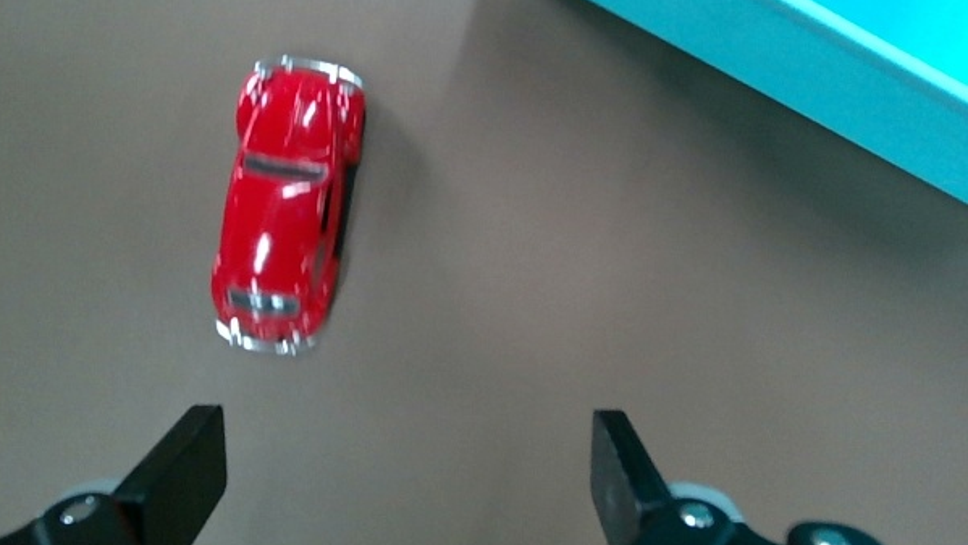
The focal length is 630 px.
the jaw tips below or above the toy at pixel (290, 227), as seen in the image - Below
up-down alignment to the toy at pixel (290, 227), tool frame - Up 4.1 centimeters
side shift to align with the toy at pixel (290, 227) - Left 4.8 centimeters
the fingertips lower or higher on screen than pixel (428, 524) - Higher
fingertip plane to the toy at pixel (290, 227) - 6.7 centimeters
